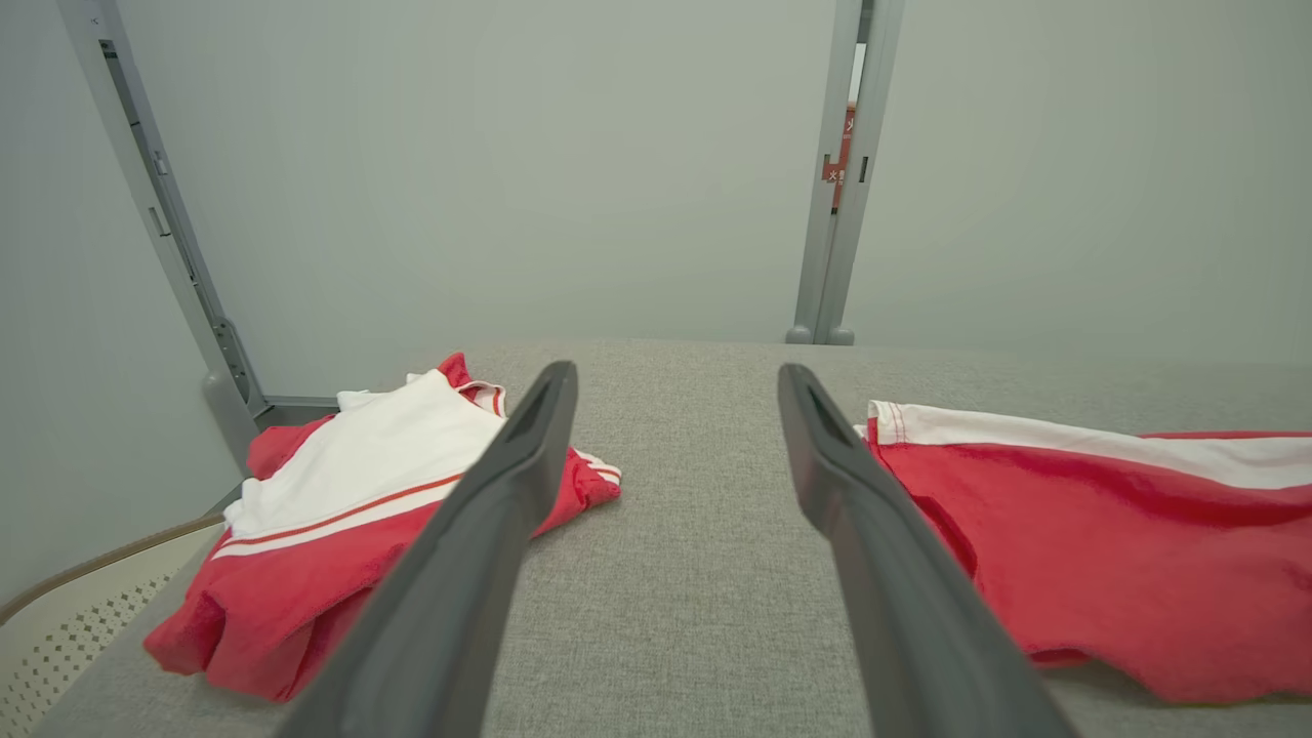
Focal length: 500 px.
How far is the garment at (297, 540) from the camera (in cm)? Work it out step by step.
True span ~ 16.8 cm
Opposite edges: (200, 670), (422, 374)
Span in the image = sqrt((422 - 200)**2 + (670 - 374)**2) = 370 px
Distance = focal length * true span / span in the image = 500 * 16.8 / 370 = 22.7 cm
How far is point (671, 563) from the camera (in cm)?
24.4
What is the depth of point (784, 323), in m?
0.800
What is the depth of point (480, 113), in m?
0.671
